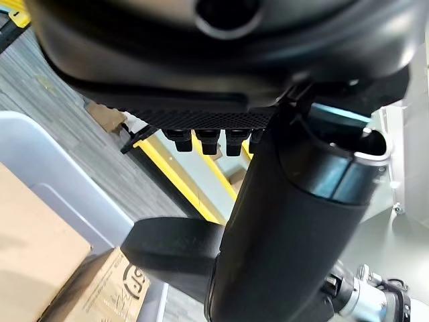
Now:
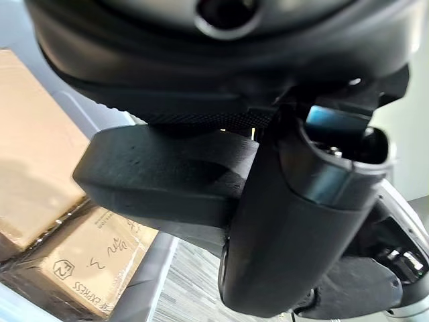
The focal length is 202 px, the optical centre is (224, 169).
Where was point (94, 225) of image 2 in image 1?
[82, 309]
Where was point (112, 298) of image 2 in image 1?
out of view
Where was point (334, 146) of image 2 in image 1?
on the gripper
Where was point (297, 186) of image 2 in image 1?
on the gripper
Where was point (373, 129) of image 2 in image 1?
on the gripper
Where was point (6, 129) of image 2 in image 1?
out of view
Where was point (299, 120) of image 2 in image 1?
on the gripper
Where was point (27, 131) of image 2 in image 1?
[13, 228]
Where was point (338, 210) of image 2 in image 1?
on the gripper
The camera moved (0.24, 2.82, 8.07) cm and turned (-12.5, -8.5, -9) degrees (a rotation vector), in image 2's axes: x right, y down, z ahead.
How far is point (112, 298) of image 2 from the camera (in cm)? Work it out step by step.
In image 1: out of view, so can't triangulate
Depth ~ 33.7 cm
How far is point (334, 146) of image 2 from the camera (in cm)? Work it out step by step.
In image 1: it moves with the camera, so can't triangulate
Depth ~ 6.2 cm
